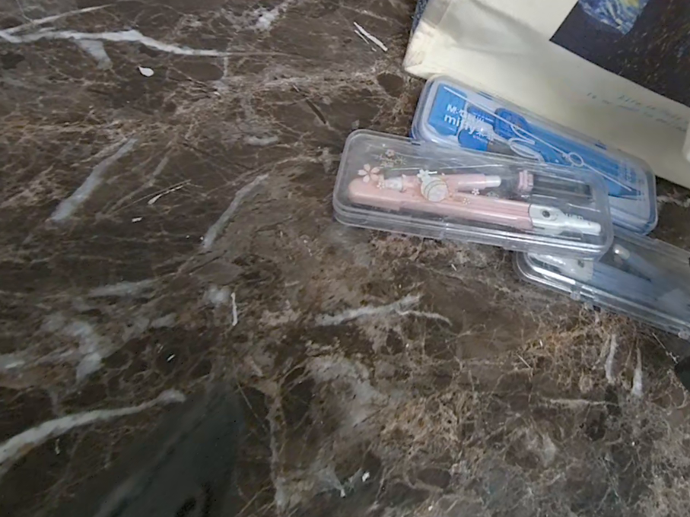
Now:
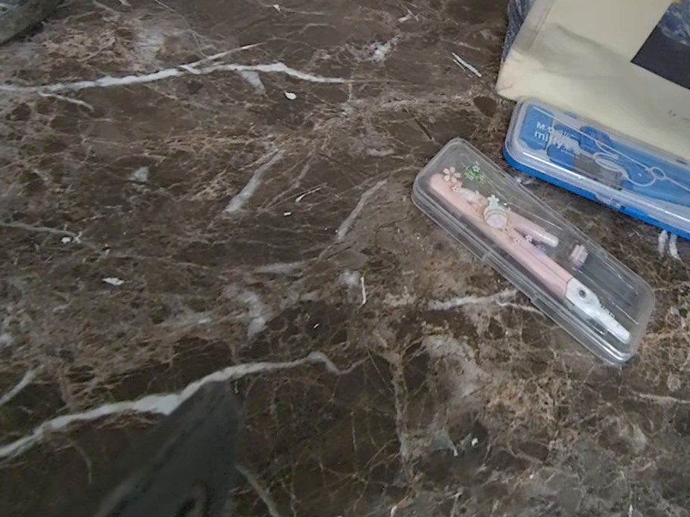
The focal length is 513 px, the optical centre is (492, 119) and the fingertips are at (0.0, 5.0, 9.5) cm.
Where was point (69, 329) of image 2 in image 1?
out of view
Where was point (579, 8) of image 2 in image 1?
out of view
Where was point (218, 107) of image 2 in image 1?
[45, 86]
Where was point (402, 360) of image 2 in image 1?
[281, 390]
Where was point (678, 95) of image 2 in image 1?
[598, 77]
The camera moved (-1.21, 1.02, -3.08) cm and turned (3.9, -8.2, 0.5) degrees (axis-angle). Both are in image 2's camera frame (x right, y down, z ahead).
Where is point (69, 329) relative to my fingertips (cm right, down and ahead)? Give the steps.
Match in image 1: out of view, so can't triangulate
Depth by eye ≈ 20.1 cm
Right of the camera ≈ -16.6 cm
Down from the camera ≈ 7.7 cm
From the fingertips = (right, down, depth) − fingertips = (-16.6, 7.7, 20.1) − (0.0, 5.0, 9.5) = (-16.6, 2.7, 10.6) cm
Is that point where the fingertips would close? no
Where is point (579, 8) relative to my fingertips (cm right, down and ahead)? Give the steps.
Match in image 1: out of view, so can't triangulate
Depth by eye ≈ 29.0 cm
Right of the camera ≈ 4.9 cm
Down from the camera ≈ -5.9 cm
From the fingertips = (right, down, depth) − fingertips = (4.9, -5.9, 29.0) − (0.0, 5.0, 9.5) = (4.9, -10.9, 19.5) cm
Is that point where the fingertips would close? no
